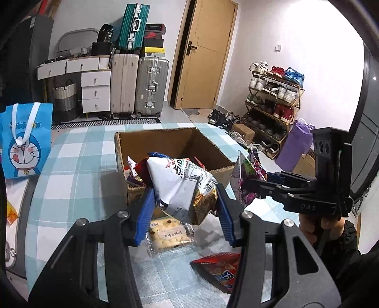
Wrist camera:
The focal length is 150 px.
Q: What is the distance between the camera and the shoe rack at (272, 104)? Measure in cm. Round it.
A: 187 centimetres
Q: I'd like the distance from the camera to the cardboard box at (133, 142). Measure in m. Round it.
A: 0.41 metres
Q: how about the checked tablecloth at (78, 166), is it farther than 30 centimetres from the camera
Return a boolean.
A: true
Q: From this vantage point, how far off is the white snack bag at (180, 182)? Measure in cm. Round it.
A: 11 centimetres
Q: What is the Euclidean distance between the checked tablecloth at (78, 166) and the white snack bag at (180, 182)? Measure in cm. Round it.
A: 47 centimetres
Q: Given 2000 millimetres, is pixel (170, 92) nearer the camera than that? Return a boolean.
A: false
